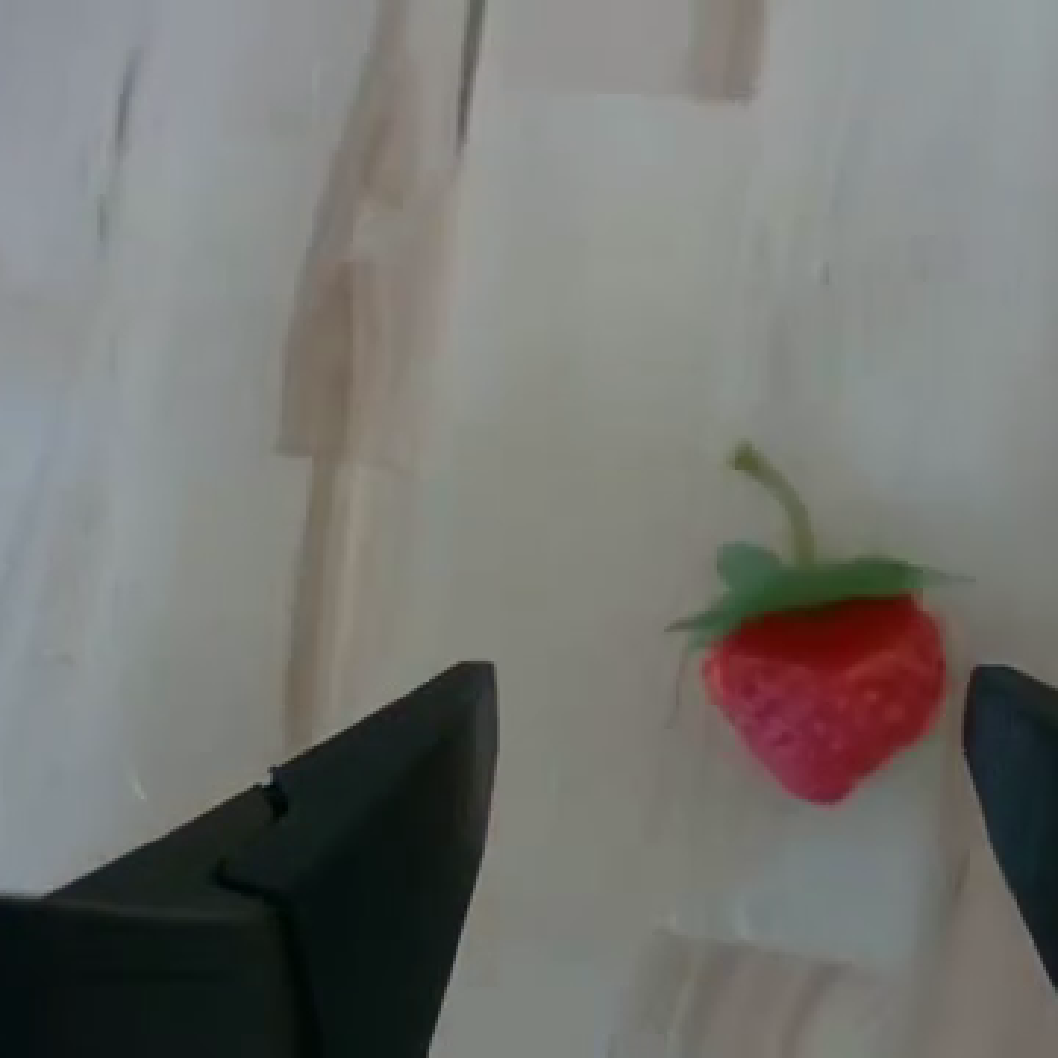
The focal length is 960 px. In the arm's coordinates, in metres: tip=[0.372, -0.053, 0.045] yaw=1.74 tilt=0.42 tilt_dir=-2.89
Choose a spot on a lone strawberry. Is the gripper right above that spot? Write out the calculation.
Lone strawberry: at (827, 683)
Going straight down, the gripper lands at: (731, 695)
Offset right in the image ≈ 0.013 m
Offset up in the image ≈ 0.002 m
Image right, in the arm's axes = (cos(yaw), sin(yaw)) = (cos(1.74), sin(1.74)) = (-0.168, 0.986)
Image up, in the arm's axes = (-sin(yaw), cos(yaw)) = (-0.986, -0.168)
Move = offset right · image right + offset up · image up = 0.013 · (-0.168, 0.986) + 0.002 · (-0.986, -0.168) = (-0.004, 0.012) m
Target = tip + move = (0.372, -0.053) + (-0.004, 0.012) = (0.368, -0.041) m
Distance to move = √((-0.004)² + 0.012²) = 0.013 m
Lined up (within 0.02 m)? 0.013 < 0.02, so yes
